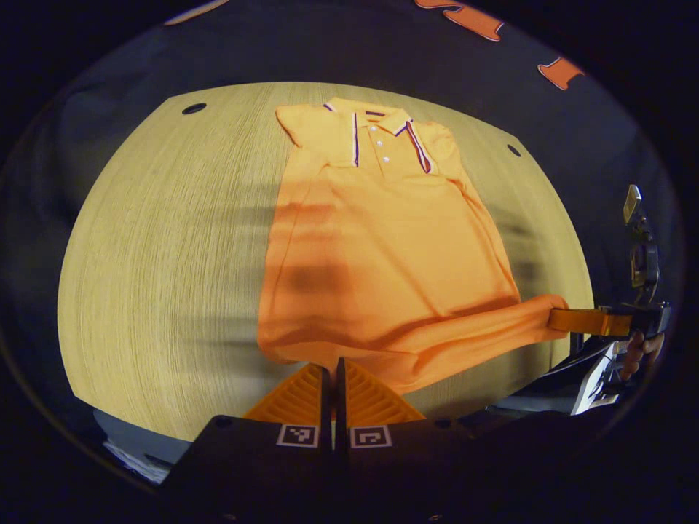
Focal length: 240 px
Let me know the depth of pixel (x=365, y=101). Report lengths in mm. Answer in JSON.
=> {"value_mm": 433}
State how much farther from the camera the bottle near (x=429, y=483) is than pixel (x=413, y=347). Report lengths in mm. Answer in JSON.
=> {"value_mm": null}
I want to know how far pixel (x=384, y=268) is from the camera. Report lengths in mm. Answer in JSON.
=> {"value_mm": 280}
